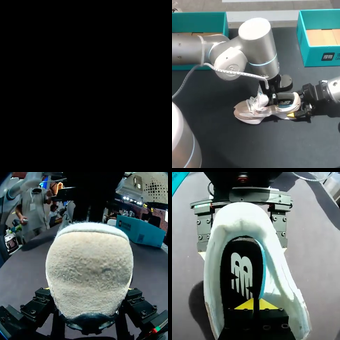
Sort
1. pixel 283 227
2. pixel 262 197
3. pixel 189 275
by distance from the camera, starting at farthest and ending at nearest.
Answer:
pixel 189 275 → pixel 283 227 → pixel 262 197

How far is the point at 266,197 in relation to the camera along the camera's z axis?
103 mm

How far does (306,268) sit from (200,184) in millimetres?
396

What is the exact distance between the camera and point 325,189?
298 mm

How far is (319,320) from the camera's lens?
15.4 cm

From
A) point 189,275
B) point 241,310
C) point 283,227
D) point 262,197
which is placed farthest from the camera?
point 189,275

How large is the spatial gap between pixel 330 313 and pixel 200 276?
0.972 ft

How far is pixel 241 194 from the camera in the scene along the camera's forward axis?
0.099 meters

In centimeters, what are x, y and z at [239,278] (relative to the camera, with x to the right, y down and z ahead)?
(-2.0, 2.7, 11.8)

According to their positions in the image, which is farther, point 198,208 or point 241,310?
point 198,208

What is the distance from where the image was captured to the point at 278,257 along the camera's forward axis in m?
0.098

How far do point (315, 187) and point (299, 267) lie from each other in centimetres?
35.6

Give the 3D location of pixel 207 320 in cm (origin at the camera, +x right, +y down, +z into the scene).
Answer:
(-9.0, 11.8, 14.0)

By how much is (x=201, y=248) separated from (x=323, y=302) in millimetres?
249

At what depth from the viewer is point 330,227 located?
8.91 inches

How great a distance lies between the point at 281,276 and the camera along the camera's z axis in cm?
9.9

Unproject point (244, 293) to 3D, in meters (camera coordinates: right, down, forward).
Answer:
(-0.014, 0.047, 0.118)

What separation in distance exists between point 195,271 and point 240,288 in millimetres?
107

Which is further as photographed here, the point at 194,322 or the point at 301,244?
the point at 301,244

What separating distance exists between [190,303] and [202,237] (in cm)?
13.1

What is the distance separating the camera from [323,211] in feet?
0.793

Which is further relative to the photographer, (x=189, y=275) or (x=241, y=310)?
(x=189, y=275)

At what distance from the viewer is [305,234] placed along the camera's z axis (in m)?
0.207
